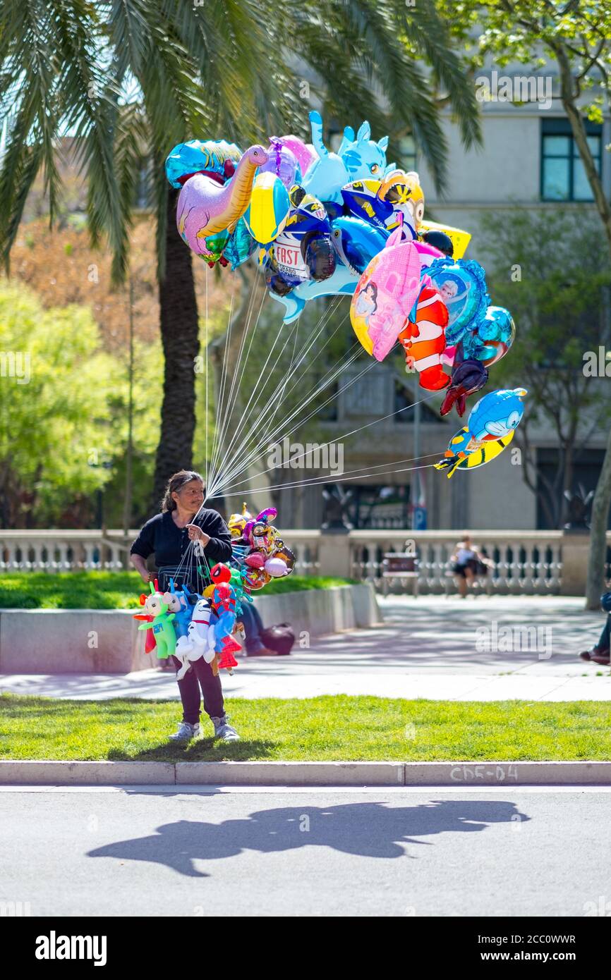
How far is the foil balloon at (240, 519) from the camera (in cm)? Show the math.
Edge pixels: (247, 506), (230, 538)
Real size ≈ 28.7 cm
Size in pixels = √((247 - 230)² + (538 - 506)²) = 36 px
Focal length ≈ 2620 px
Distance = focal length · real size / size in pixels = 2620 · 28.7 / 36 = 2088.7 cm
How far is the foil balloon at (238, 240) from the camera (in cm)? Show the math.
Edge pixels: (242, 217), (232, 270)
Real size ≈ 41.4 cm
Size in pixels = √((242 - 232)² + (270 - 217)²) = 54 px
Distance = focal length · real size / size in pixels = 2620 · 41.4 / 54 = 2008.7 cm
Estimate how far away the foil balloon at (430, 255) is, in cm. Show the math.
Edge pixels: (418, 241), (428, 267)
Real size ≈ 19.0 cm
Size in pixels = √((428 - 418)² + (267 - 241)²) = 28 px
Distance = focal length · real size / size in pixels = 2620 · 19.0 / 28 = 1777.9 cm
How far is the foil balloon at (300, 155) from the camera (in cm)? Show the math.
Edge pixels: (270, 137), (307, 170)
Real size ≈ 36.2 cm
Size in pixels = √((307 - 270)² + (170 - 137)²) = 50 px
Distance = focal length · real size / size in pixels = 2620 · 36.2 / 50 = 1896.9 cm
